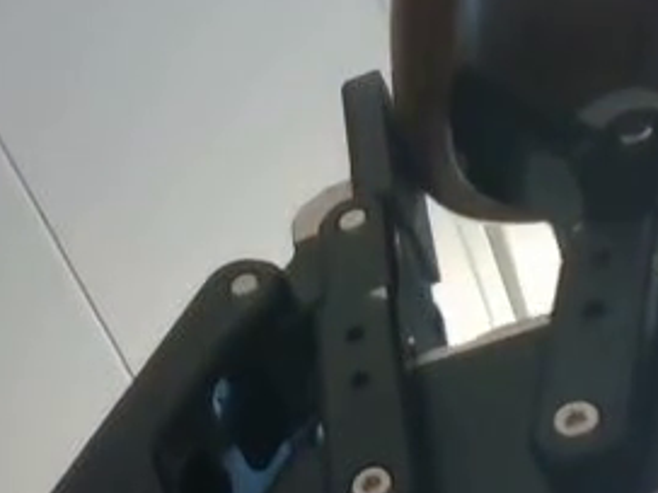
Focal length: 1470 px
[request] Estimate depth: the spot at pixel (269, 196).
[reply] about 1.47 meters
[request] How far back from the lens is the spot at pixel (42, 71)?
[reply] about 1.28 meters
[request] Estimate how far the spot at pixel (42, 172) lies from the spot at pixel (61, 424) in the physical scene.
[reply] about 0.28 meters
[request] How far does the camera sit from the spot at pixel (252, 37)?
[reply] about 1.38 meters
[request] what is distance of the spot at pixel (61, 424) to the camera
[reply] about 1.45 meters
[request] What's the camera depth reading for the spot at pixel (364, 49)?
[reply] about 1.45 meters
